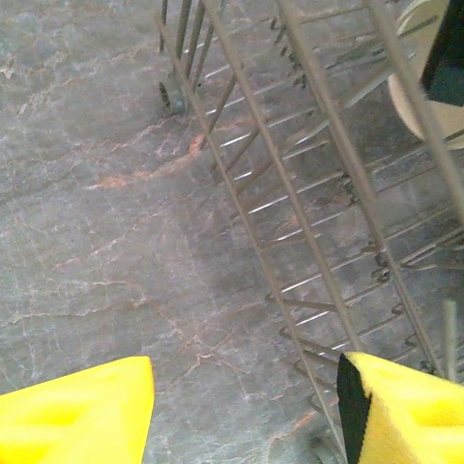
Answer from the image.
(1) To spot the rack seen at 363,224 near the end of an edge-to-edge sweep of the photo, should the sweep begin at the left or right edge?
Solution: Left
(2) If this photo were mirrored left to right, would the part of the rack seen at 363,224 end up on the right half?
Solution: No
